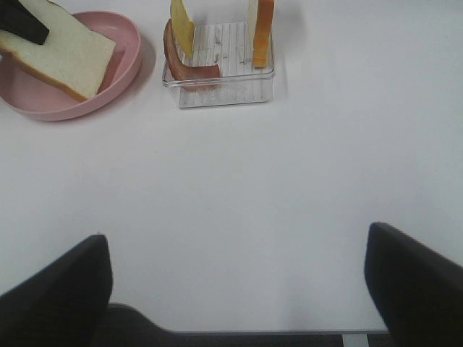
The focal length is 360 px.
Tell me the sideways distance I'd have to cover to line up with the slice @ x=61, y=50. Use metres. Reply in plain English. Relative to the jaws, the side-to-side position of the slice @ x=61, y=50 is 0.204m to the left.
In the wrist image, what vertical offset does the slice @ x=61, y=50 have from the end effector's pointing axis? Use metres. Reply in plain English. In the eye-in-hand camera, the up/down gap between the gripper's aim and the slice @ x=61, y=50 is 0.038m up.
